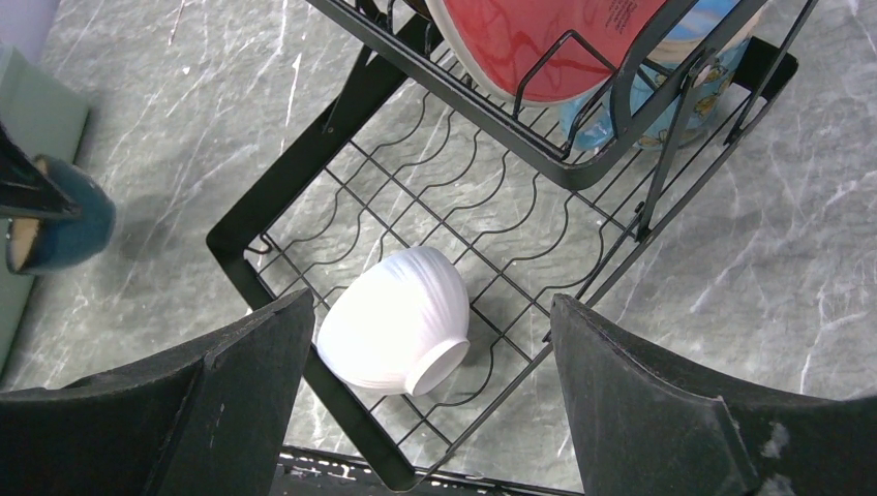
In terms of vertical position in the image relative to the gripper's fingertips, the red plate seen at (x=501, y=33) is further up.
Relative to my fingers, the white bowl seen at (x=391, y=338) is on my left.
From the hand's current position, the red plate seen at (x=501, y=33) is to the right.
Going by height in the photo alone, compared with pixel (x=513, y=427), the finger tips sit higher.
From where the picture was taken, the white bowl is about 11 inches away.
